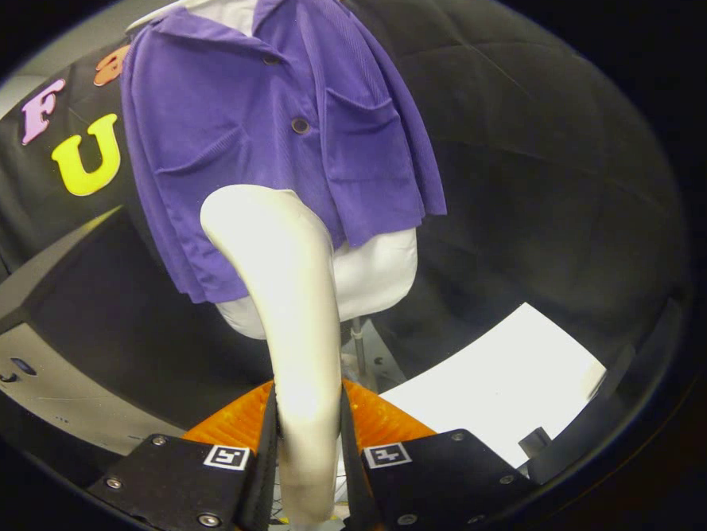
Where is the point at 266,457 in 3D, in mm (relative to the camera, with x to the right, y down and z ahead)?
(-25, 76, 62)

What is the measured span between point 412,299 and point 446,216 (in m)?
0.45

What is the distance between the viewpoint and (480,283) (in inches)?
31.64

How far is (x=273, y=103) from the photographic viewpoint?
23.8cm

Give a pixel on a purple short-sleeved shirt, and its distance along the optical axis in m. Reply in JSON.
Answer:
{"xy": [274, 134], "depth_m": 0.256}

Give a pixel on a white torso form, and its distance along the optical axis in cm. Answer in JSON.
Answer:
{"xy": [378, 279], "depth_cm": 39.3}

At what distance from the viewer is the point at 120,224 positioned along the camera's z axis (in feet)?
0.90

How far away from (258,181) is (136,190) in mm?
702

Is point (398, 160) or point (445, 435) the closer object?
point (445, 435)

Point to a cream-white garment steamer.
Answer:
[286,294]

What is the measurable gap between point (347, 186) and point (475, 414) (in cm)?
45.8

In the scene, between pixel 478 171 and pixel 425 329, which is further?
pixel 425 329

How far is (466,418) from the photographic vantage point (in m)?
0.34

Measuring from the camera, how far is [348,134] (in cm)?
27.7

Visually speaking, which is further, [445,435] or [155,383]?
[155,383]

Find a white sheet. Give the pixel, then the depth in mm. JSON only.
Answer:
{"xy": [505, 381], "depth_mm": 387}

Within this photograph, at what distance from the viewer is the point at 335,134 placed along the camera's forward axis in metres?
0.27

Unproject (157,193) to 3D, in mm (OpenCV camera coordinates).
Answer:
(-242, -109, 249)

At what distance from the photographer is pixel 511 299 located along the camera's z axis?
71.7cm

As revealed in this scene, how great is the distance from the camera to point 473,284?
833 mm

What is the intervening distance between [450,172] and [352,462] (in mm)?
819
